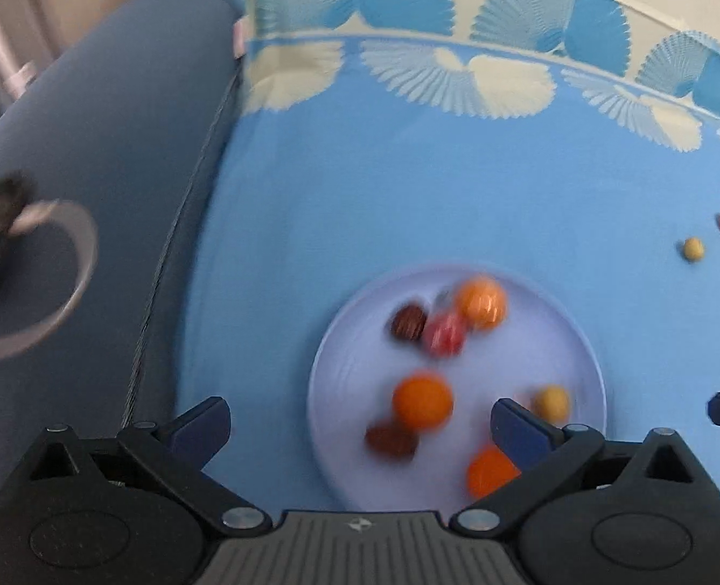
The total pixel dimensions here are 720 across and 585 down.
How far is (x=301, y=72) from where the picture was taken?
0.475m

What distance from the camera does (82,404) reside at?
16.7cm

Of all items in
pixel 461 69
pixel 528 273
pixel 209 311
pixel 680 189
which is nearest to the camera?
pixel 209 311

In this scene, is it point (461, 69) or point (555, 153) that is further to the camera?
point (461, 69)

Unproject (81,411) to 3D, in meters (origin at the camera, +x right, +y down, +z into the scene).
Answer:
(-0.146, 0.061, 0.165)

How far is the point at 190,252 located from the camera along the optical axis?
304 millimetres

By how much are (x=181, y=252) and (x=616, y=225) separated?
1.328 ft

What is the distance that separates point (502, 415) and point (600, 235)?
0.295 meters

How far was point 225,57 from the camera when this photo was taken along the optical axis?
394 millimetres

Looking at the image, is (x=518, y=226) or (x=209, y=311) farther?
(x=518, y=226)

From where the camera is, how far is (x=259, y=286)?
301 mm

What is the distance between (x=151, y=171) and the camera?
0.258 m

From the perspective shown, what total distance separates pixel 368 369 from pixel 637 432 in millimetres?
212

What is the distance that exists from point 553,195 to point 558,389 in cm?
21.3

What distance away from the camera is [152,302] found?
252 mm

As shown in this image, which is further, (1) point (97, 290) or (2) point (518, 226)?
(2) point (518, 226)

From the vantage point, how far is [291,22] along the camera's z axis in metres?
0.437

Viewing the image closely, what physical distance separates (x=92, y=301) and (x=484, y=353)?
0.835 feet

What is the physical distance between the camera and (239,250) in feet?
1.035

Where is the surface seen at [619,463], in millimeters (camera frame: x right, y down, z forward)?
(64, 42, 77)

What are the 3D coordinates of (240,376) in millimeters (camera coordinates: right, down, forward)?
(-81, 57, 261)

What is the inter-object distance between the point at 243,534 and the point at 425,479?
198 mm

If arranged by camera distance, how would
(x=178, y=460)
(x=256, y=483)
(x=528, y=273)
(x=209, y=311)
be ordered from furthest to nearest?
(x=528, y=273)
(x=209, y=311)
(x=256, y=483)
(x=178, y=460)
